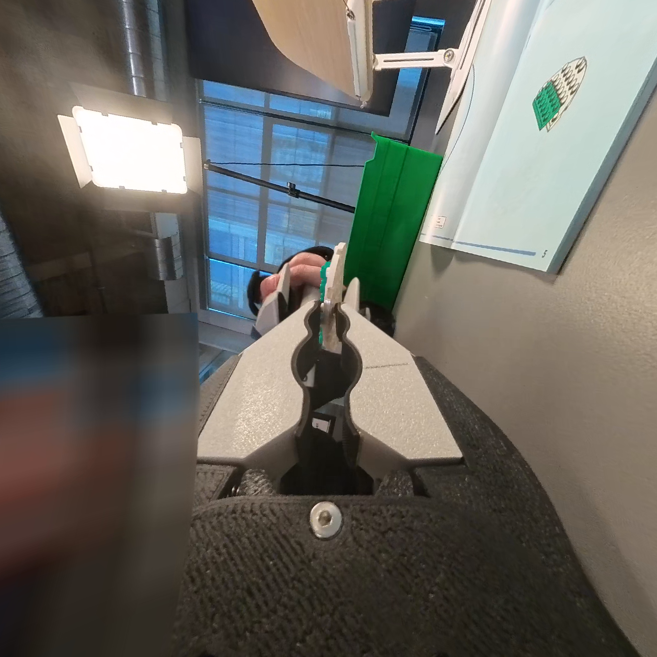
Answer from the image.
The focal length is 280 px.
### How far back from the lens is pixel (277, 473), in cm? Round it.
In camera coordinates, pixel (277, 473) has a depth of 7 cm.

### I'd like the distance from the camera to pixel (246, 311). Measure in cm. Round it.
The distance from the camera to pixel (246, 311) is 375 cm.

### So how far is pixel (246, 311) from pixel (620, 278), in cm? Round it.
Pixel (246, 311) and pixel (620, 278) are 388 cm apart.

### What's the distance to pixel (620, 278) from the camera position, in cm? Round it.
The depth of pixel (620, 278) is 6 cm.

